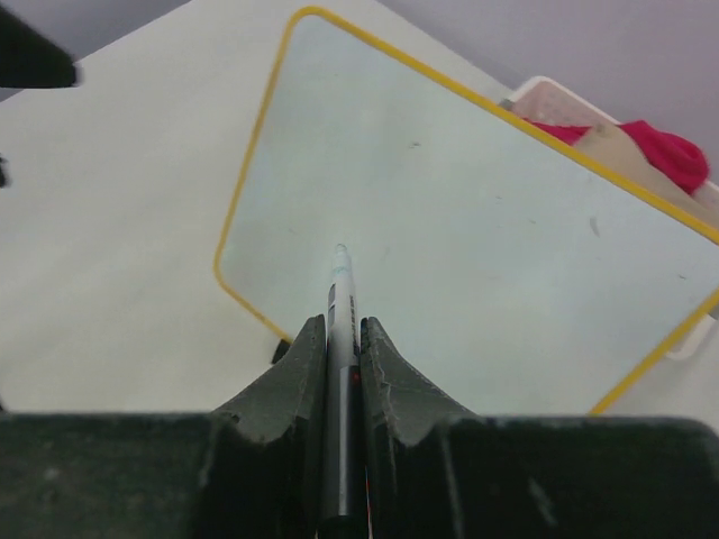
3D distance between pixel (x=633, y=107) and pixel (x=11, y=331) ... 73.8 centimetres
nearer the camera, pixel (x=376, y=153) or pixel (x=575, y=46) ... pixel (x=376, y=153)
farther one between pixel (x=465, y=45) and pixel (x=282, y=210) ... pixel (x=465, y=45)
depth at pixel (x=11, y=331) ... 48.3 centimetres
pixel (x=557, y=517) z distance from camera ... 3.0 centimetres
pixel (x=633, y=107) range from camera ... 58.7 centimetres
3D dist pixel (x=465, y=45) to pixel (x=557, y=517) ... 76.0 centimetres
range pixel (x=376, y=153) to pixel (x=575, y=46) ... 37.9 centimetres
